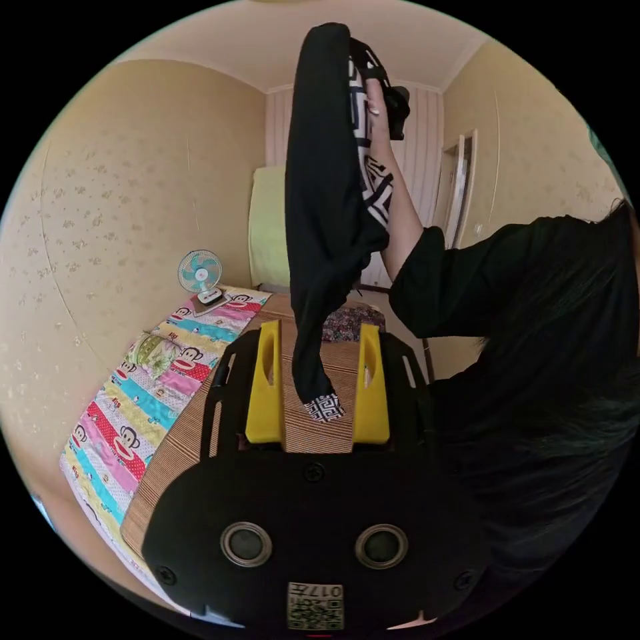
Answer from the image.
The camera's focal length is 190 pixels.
Compute the depth of the door at pixel (460, 193) in camera coordinates. Use centimetres.
Answer:
About 112.9 centimetres.
Compute the depth of the point at (185, 399) in camera coordinates. Use centimetres.
Answer:
About 78.0 centimetres.
Compute the depth of the woven mat at pixel (193, 427) in camera coordinates. Use centimetres.
Answer:
About 66.6 centimetres.
